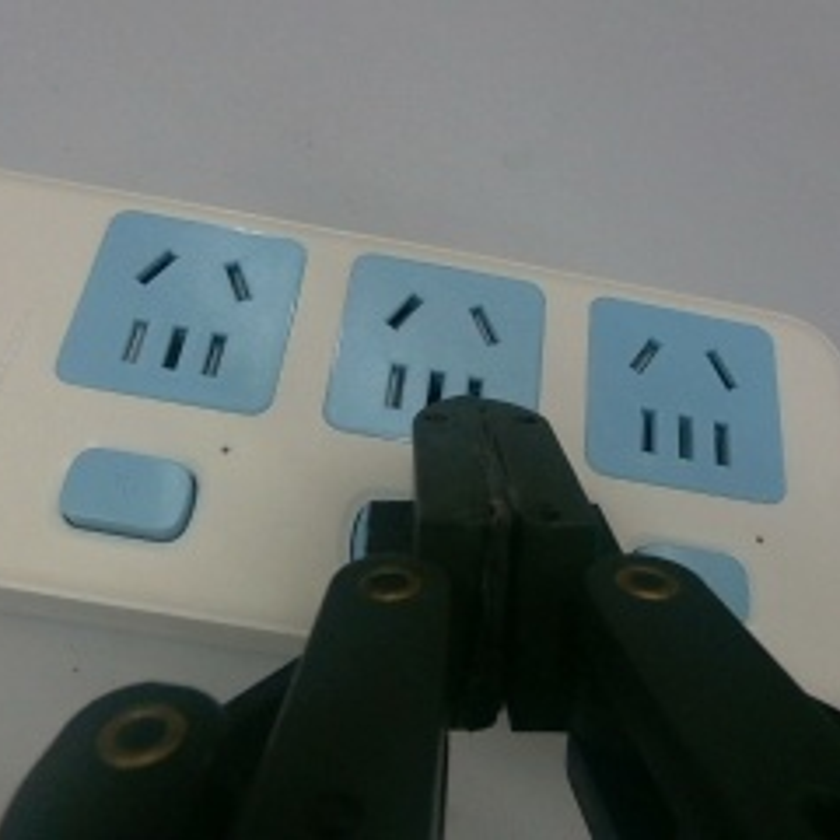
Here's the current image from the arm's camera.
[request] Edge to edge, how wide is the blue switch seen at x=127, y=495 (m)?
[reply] 0.012
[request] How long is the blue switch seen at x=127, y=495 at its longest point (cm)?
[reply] 1.8
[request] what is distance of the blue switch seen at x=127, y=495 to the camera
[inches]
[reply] 4.3
